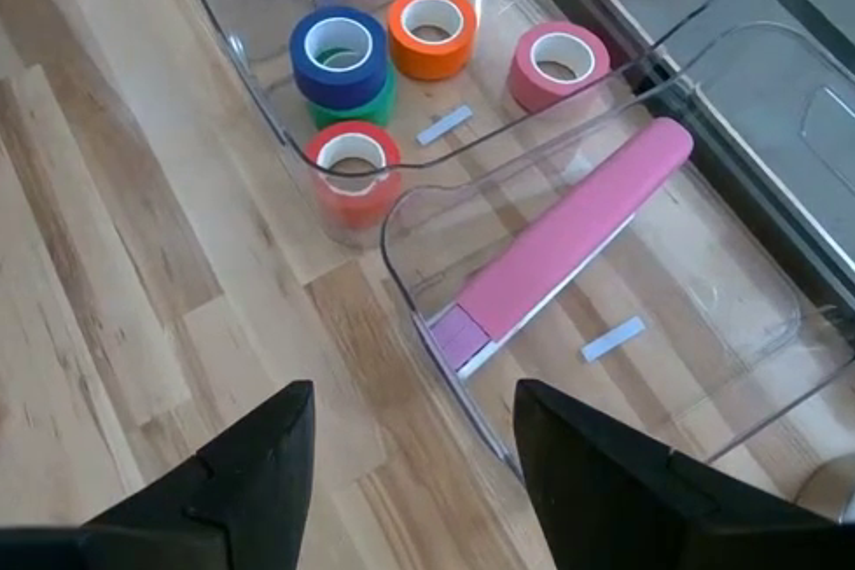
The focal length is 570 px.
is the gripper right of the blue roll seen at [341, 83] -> Yes.
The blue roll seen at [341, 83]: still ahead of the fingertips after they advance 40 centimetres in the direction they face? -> No.
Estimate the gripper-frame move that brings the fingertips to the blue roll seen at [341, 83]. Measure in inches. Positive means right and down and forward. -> [-1.0, -2.4, 10.9]
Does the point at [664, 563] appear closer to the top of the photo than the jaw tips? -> No.
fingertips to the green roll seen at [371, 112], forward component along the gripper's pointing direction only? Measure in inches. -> 11.7
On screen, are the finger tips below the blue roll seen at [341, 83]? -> Yes.
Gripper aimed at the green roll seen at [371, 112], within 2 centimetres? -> No.
